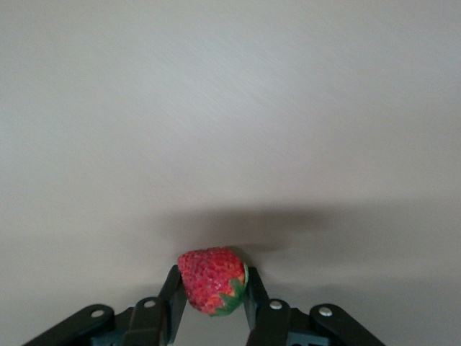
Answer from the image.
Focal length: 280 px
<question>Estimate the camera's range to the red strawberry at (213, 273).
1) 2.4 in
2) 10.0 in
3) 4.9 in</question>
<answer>3)</answer>
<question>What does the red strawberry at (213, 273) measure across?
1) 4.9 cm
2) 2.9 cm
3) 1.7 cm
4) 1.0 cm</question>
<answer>2)</answer>
